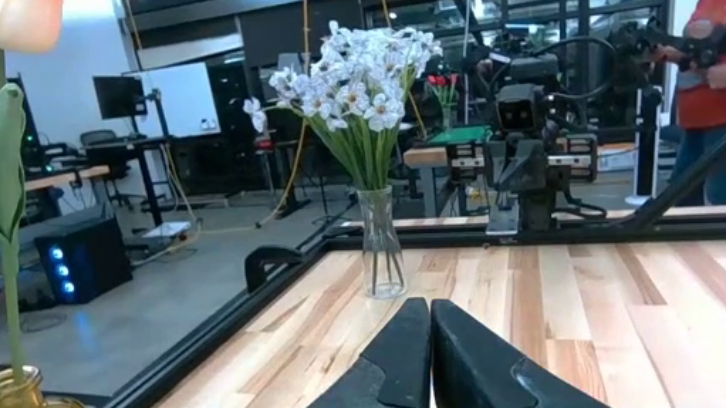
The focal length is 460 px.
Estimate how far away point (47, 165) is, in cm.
338.3
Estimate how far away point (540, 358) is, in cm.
43.4
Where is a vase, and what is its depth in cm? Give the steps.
Position in the image: (382, 252)
Opposite edges: (362, 244), (397, 241)
Apparent size = sqrt((397 - 362)^2 + (244 - 241)^2) = 35 px
Real size: about 4.8 cm
Distance = focal length * real size / apparent size = 460 * 4.8 / 35 = 63.1 cm
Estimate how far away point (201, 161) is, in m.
5.39
